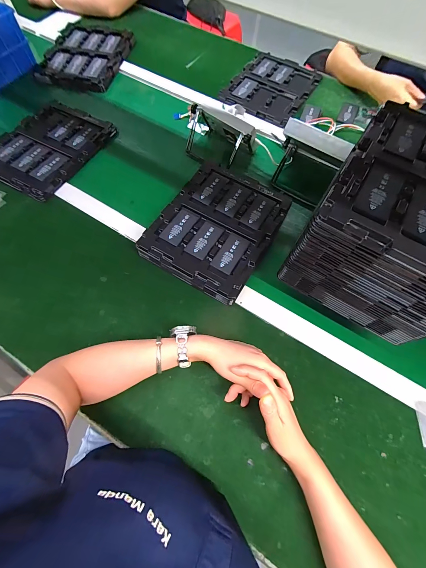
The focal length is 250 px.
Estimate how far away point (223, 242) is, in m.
0.505
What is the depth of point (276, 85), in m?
0.739
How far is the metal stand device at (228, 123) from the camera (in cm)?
59.7
